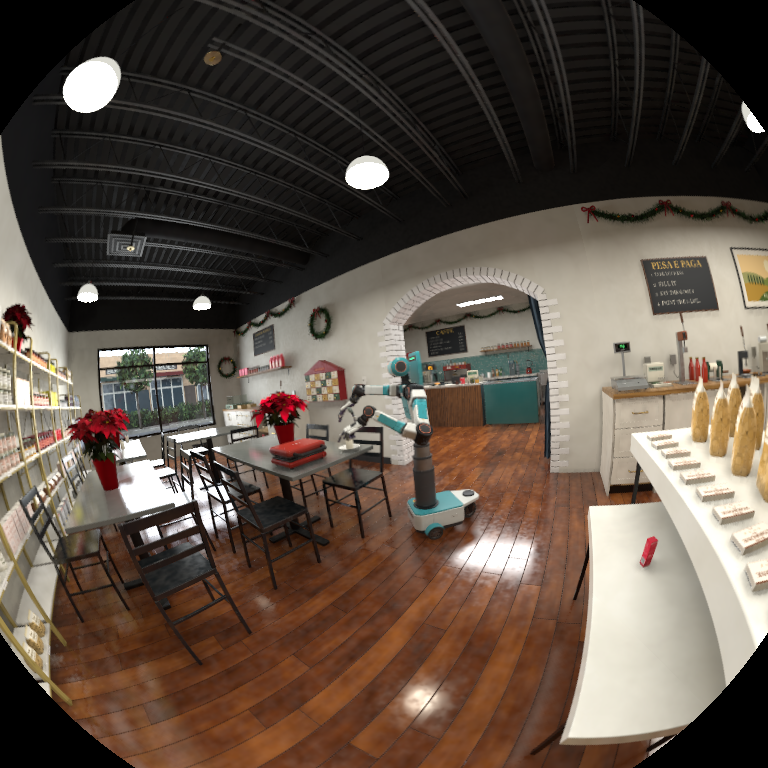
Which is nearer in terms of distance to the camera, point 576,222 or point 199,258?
point 576,222

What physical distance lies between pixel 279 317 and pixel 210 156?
3.488 meters

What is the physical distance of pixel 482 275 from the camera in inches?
110.12

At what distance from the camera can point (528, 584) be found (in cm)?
109.9

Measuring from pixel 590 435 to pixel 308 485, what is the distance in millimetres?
3272

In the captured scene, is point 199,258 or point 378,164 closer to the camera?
point 378,164

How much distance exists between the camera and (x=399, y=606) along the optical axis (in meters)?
1.141

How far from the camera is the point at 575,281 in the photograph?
2.205 meters

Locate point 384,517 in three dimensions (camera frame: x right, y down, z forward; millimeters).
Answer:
(4, 1174, 2232)

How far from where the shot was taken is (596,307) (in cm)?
211.1

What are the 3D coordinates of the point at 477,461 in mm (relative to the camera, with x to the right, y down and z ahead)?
(1220, 1011, 3362)

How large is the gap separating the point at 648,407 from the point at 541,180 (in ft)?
8.628

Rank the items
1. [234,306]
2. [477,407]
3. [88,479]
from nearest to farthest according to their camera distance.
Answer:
[88,479] < [477,407] < [234,306]

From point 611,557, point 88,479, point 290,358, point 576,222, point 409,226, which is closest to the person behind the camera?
point 611,557

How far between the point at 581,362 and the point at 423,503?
205.0 cm

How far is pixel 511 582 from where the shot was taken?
1.158 m

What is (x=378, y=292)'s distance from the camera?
364.2 cm

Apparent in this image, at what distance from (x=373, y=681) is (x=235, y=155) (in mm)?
4130

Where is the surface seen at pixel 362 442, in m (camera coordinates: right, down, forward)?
(-0.185, 0.502, 2.326)

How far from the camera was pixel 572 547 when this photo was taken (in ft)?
4.181

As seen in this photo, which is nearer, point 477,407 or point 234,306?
point 477,407

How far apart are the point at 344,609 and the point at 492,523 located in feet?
4.223

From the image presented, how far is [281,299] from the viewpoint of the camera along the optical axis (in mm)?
4995
